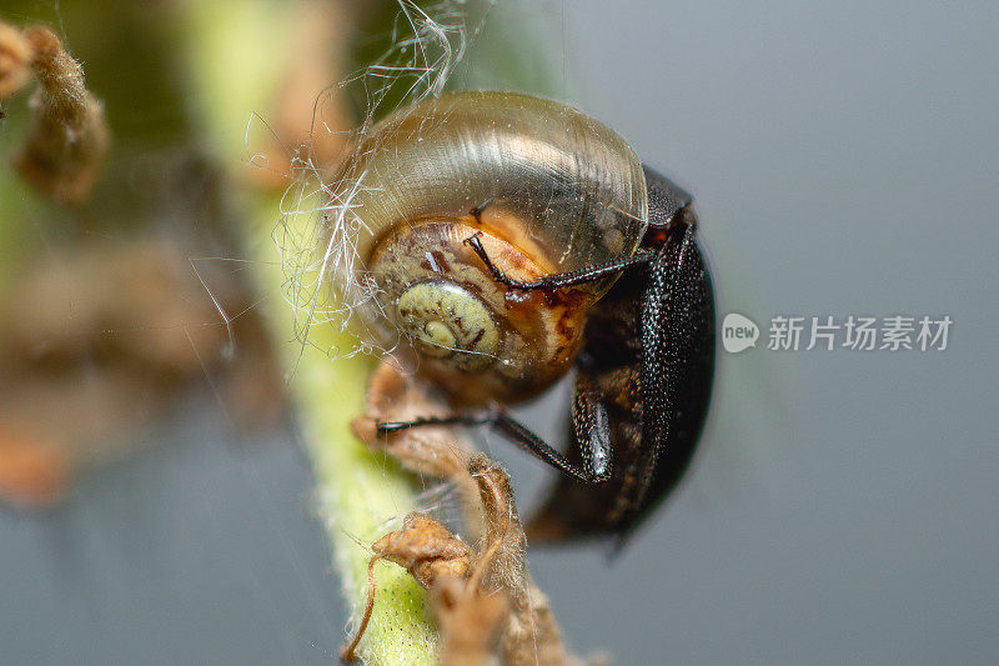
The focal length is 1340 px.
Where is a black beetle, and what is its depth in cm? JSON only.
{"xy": [626, 381], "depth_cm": 4.2}
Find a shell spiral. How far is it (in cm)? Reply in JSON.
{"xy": [516, 218], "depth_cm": 3.7}
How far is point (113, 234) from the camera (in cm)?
4.5
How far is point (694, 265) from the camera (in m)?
0.04
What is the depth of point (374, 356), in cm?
3.9
